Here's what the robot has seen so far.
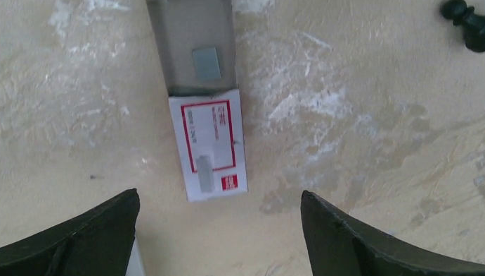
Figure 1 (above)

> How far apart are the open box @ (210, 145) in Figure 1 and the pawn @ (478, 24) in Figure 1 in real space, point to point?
15.7 centimetres
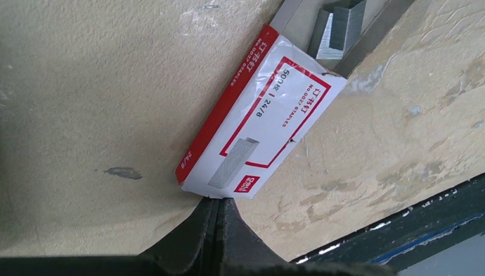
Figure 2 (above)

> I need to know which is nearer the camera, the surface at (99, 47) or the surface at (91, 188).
The surface at (99, 47)
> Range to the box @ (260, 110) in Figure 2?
10.9 centimetres
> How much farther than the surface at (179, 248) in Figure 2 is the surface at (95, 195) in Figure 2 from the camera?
4.4 centimetres
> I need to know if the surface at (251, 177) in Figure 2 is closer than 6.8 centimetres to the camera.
No
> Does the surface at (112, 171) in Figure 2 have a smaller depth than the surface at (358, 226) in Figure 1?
No
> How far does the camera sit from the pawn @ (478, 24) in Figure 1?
16.2 centimetres
